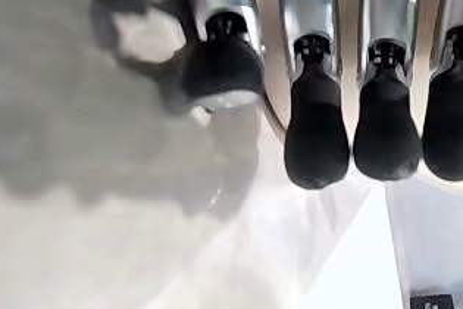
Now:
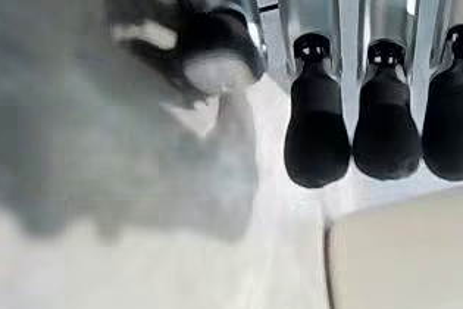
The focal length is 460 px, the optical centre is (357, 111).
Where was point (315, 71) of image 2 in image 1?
on the gripper
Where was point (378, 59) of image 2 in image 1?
on the gripper
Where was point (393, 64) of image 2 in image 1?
on the gripper
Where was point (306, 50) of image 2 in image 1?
on the gripper
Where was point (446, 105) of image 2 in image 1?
on the gripper
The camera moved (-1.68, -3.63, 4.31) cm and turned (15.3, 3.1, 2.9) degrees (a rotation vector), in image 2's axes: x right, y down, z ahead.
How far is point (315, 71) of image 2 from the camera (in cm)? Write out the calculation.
In image 1: it moves with the camera, so can't triangulate
Depth ≈ 13.7 cm
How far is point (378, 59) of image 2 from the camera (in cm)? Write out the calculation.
In image 1: it moves with the camera, so can't triangulate
Depth ≈ 13.6 cm
